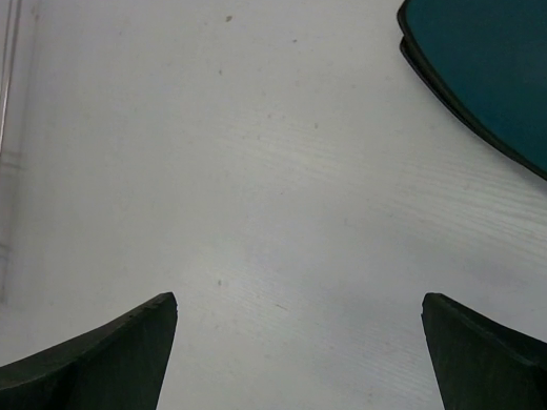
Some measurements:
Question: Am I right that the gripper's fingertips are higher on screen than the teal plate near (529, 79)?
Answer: No.

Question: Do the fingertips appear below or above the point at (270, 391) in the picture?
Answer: The fingertips appear above the point at (270, 391) in the picture.

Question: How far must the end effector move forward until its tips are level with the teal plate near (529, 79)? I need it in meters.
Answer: Close to 0.155 m.

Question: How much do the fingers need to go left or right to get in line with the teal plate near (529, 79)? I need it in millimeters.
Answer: 141 mm to the right, approximately.

